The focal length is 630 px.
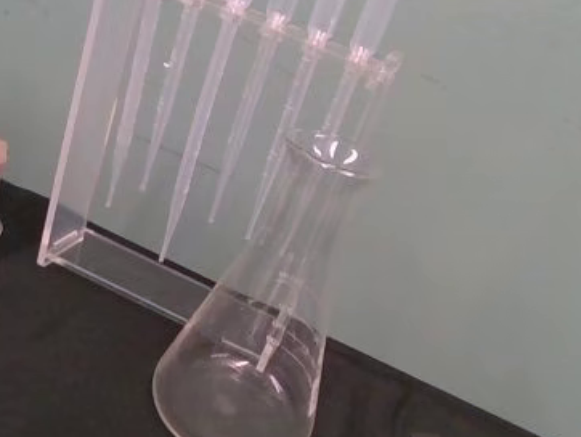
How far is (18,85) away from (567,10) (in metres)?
0.579

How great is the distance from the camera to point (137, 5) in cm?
33.8

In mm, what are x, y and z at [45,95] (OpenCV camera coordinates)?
(-284, -142, 717)

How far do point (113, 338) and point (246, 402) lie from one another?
93 millimetres

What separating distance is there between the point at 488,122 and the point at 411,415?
324 millimetres

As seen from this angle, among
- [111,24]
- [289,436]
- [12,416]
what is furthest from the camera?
[111,24]

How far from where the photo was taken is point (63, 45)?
69.4cm

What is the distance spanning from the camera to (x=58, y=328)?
33.3cm

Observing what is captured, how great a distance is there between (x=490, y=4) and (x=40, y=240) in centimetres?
43.0

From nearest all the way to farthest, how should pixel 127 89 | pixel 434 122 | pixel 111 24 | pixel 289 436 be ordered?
pixel 289 436, pixel 111 24, pixel 127 89, pixel 434 122

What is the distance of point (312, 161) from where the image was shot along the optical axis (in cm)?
25.1

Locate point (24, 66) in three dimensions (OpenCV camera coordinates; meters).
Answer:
(-0.307, -0.175, 0.714)

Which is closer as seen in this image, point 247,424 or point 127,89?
point 247,424

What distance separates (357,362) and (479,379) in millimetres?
322

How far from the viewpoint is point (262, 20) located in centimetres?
32.8

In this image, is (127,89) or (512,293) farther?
(512,293)

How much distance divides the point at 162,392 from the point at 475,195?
0.417 m

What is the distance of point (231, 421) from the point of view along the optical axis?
29.0 centimetres

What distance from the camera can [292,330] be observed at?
0.283m

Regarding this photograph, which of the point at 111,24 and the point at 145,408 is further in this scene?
the point at 111,24

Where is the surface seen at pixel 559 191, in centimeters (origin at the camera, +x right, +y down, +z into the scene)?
(24.7, -2.4, 60.1)

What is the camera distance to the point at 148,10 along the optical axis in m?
0.339

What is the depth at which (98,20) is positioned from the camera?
32.6 cm
